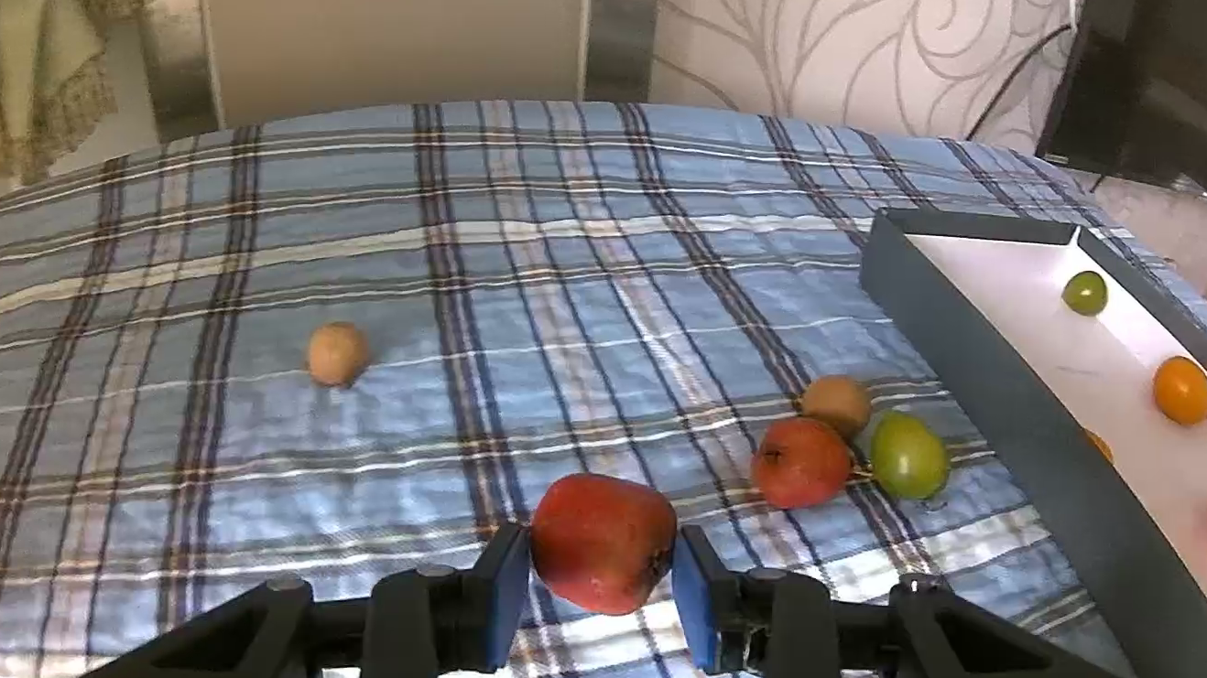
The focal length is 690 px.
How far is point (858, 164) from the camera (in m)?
0.442
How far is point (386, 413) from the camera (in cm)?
23.9
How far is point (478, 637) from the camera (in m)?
0.097
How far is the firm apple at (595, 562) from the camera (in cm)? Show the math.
Actual span: about 3.0 cm
Endpoints: (585, 610), (614, 478)
Span in the image = sqrt((614 - 585)^2 + (610 - 478)^2) = 135 px
Depth = focal length * actual span / span in the image = 690 * 3.0 / 135 = 15.3 cm
